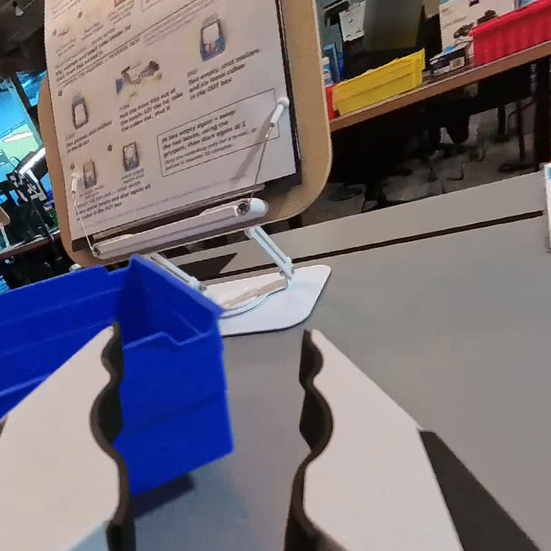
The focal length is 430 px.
the spot at (444, 274) z distance from camera (centimetres) ... 49.5
the spot at (459, 140) z-depth (centimetres) ... 396.8
the spot at (388, 510) distance to camera (centimetres) ... 6.9
